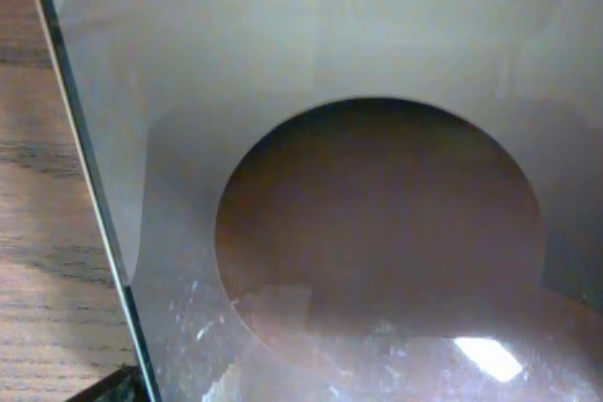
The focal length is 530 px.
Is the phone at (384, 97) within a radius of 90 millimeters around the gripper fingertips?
Yes.
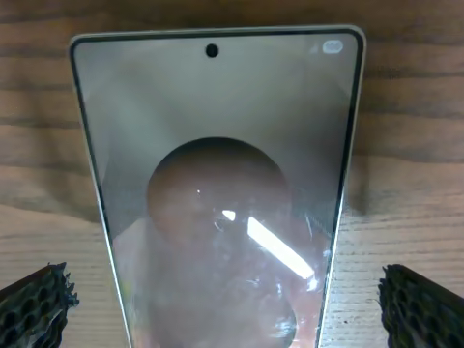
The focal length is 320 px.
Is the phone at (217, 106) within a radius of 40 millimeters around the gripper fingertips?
No.
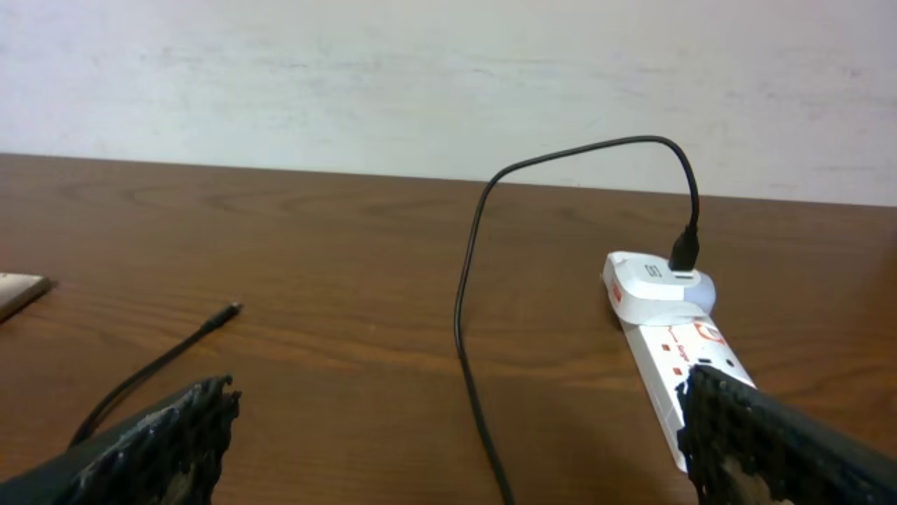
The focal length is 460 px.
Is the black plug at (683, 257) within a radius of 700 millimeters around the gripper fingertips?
Yes.
